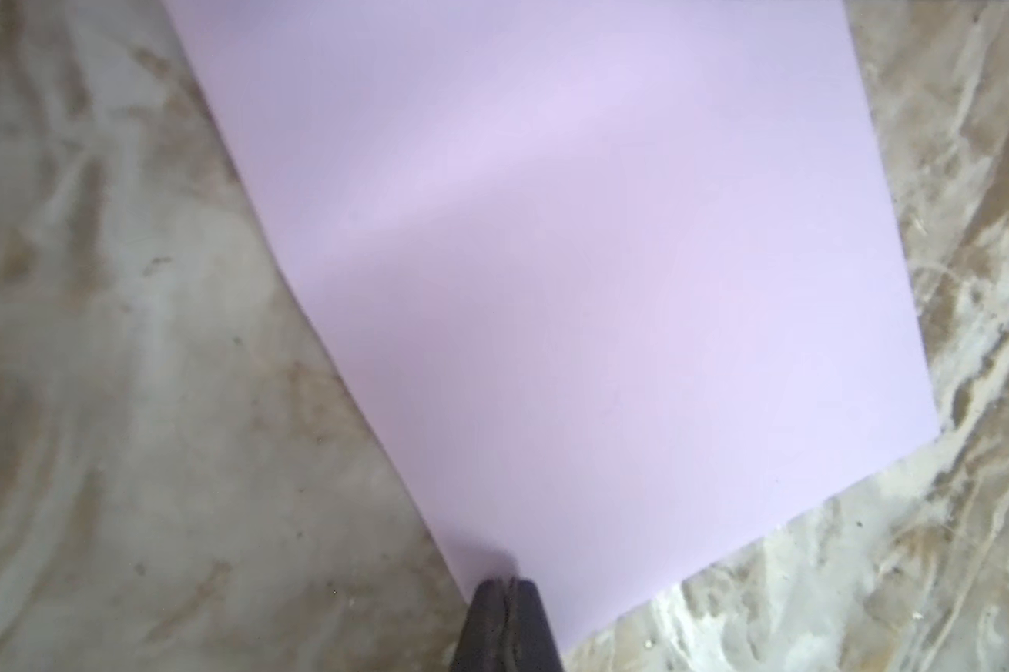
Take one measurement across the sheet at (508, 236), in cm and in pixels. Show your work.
Actual span ≈ 10.2 cm
Edges: (302, 310), (867, 109)
Span in pixels = sqrt((867 - 302)^2 + (310 - 109)^2) = 600 px
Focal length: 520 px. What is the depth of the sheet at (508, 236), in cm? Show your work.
Depth = focal length * actual span / span in pixels = 520 * 10.2 / 600 = 8.8 cm
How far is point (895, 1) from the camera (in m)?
0.089
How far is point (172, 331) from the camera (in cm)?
7.8
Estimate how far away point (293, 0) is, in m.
0.073
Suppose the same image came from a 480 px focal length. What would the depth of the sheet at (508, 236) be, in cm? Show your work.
Depth = focal length * actual span / span in pixels = 480 * 10.2 / 600 = 8.2 cm
